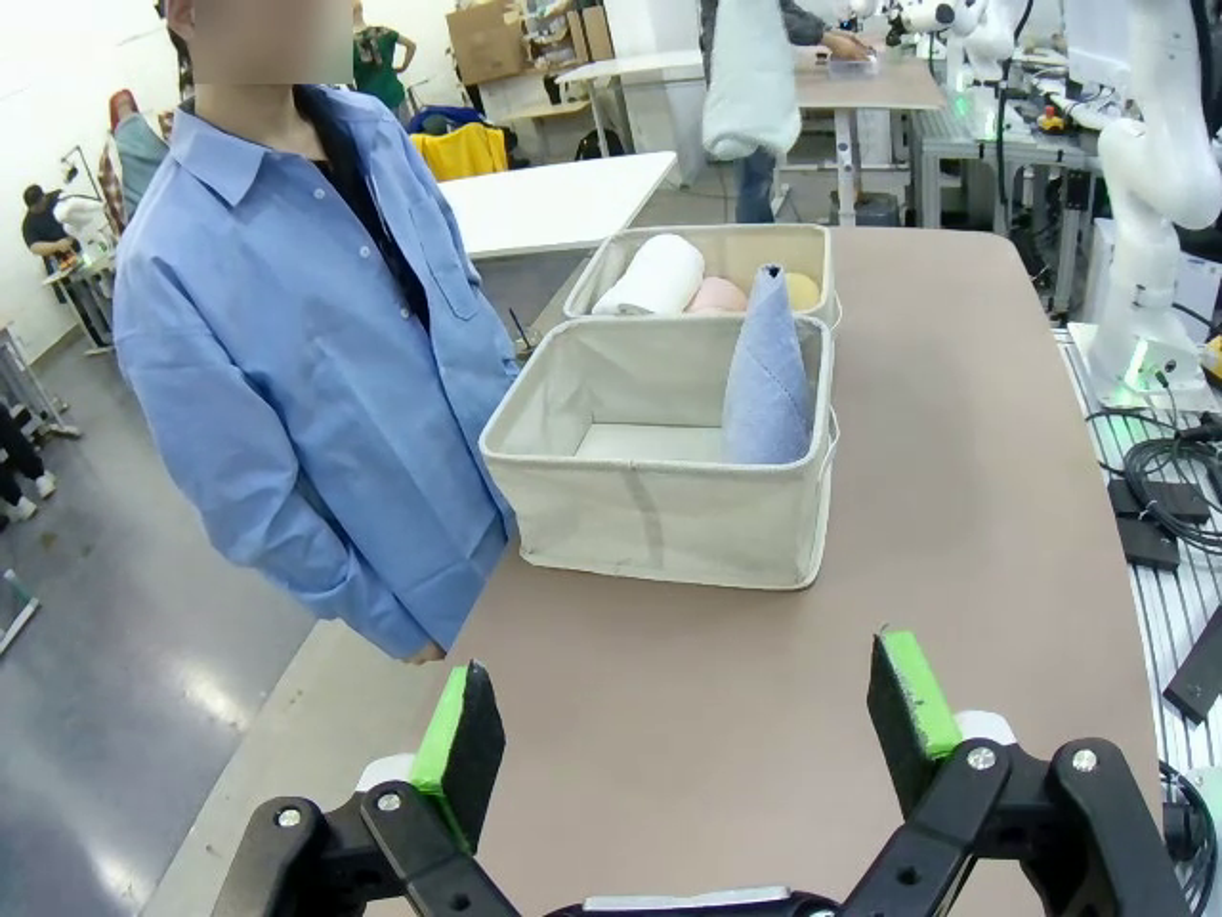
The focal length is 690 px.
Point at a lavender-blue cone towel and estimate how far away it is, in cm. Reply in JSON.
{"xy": [768, 373], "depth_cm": 57.8}
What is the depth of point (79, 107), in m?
3.314
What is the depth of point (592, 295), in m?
0.813
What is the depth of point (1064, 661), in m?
0.454
